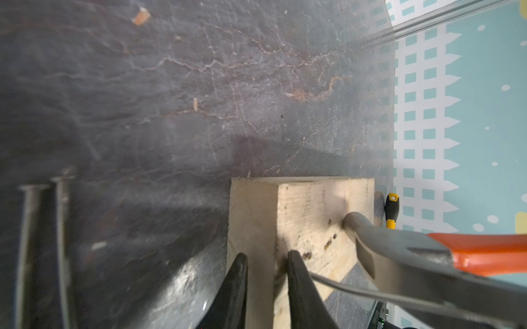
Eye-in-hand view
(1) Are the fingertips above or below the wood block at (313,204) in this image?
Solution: The fingertips appear below the wood block at (313,204) in the image.
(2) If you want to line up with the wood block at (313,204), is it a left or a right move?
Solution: Right.
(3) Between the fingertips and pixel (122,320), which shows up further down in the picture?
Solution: In the picture, pixel (122,320) appears further down.
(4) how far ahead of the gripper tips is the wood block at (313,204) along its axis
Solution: 1 inch.
